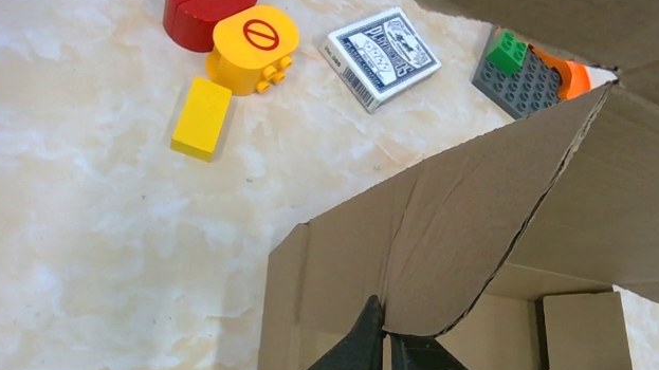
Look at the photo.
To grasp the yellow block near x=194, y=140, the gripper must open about 24 millimetres.
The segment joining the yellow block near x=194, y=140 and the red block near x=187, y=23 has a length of 77 millimetres.
